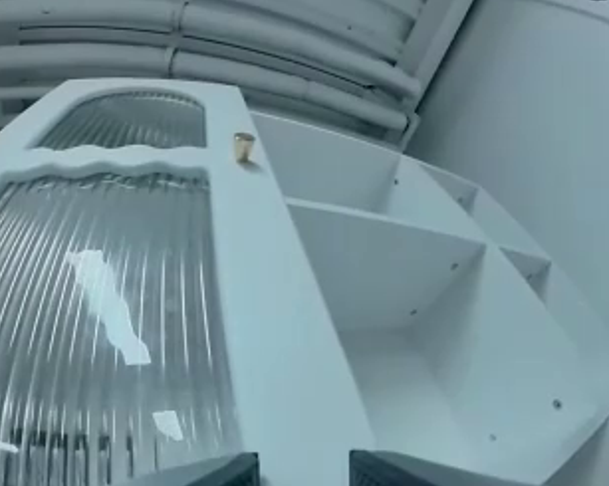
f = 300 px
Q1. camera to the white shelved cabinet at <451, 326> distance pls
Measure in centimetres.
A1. About 51.3 centimetres.

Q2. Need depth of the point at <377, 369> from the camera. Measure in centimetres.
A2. Its depth is about 48.7 centimetres.

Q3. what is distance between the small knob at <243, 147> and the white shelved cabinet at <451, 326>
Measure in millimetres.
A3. Approximately 479 millimetres.

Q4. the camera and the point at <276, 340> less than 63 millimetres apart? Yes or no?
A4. No.

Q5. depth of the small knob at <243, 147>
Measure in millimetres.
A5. Around 243 millimetres.

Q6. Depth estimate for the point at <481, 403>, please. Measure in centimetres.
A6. 42.5 centimetres.

